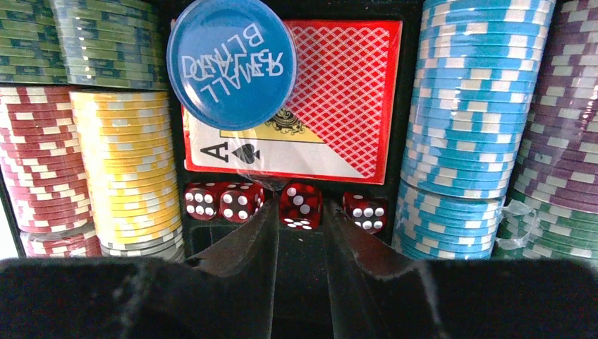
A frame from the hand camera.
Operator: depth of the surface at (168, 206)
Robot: 0.144m.
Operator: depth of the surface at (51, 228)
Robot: 0.143m.
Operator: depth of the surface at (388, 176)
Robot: 0.131m.
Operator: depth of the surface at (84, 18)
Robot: 0.109m.
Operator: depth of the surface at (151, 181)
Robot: 0.135m.
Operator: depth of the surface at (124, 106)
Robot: 0.121m.
